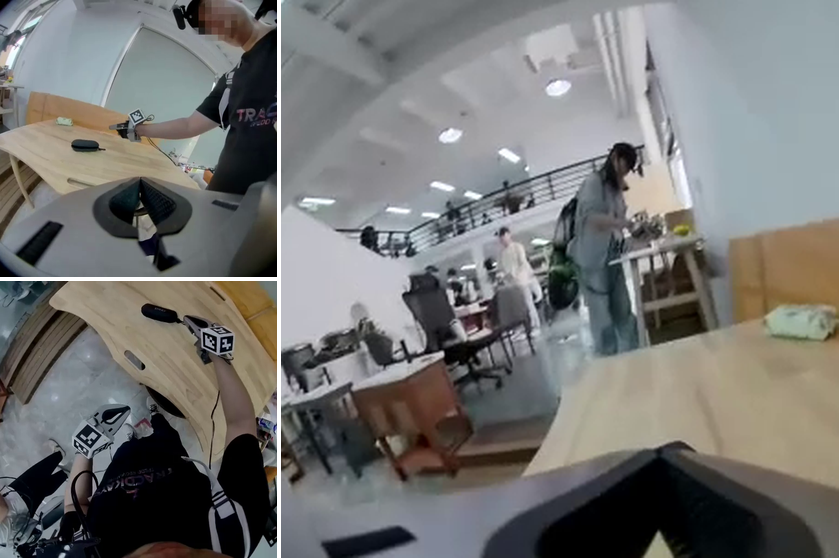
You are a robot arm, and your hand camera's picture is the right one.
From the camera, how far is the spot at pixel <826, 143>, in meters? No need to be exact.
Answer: About 0.46 meters.
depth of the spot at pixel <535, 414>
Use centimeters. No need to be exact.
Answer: About 178 centimeters.
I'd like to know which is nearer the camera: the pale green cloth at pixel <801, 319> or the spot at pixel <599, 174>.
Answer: The pale green cloth at pixel <801, 319>.
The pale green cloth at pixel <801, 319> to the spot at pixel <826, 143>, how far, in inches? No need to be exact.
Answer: About 19 inches.
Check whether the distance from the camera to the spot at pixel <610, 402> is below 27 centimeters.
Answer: No.
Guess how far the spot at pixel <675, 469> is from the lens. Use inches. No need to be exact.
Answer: About 3 inches.
